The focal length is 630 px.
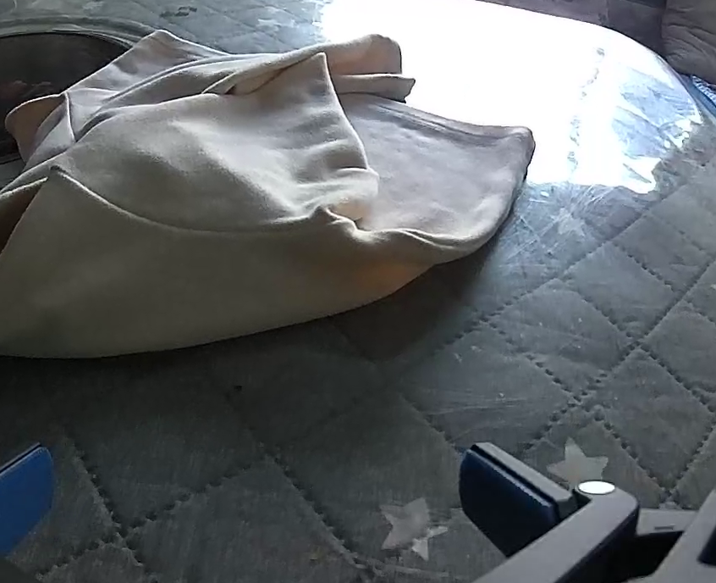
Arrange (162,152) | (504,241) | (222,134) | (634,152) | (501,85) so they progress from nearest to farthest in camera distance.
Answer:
(162,152) < (222,134) < (504,241) < (634,152) < (501,85)

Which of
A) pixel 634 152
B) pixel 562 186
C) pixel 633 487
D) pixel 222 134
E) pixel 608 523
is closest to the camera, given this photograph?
pixel 608 523

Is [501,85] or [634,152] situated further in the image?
[501,85]

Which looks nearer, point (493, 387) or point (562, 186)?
point (493, 387)

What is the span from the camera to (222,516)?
0.611 feet

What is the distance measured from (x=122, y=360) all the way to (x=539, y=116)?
350 mm

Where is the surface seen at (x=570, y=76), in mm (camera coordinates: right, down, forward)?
(195, -189, 523)

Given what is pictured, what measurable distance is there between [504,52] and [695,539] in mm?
541

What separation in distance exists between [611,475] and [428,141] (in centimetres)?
22.5

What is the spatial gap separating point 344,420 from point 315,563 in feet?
0.183

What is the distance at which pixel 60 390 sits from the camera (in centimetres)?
21.0

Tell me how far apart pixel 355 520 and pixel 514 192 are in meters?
0.203

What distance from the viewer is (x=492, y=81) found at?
18.89 inches

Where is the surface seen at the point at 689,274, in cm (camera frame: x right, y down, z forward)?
(18.9, -1.0, 32.3)

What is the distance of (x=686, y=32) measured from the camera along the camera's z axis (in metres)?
1.809

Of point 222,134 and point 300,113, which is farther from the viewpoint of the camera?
point 300,113

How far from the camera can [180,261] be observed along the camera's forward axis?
229 mm

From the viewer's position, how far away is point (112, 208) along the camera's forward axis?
222 mm

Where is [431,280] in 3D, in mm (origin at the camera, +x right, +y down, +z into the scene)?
(33, -5, 285)

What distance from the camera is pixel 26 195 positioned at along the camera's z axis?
0.730 ft

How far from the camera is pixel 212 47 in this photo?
461mm

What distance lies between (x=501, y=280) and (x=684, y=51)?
6.488 feet

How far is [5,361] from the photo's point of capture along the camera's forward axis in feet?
0.704
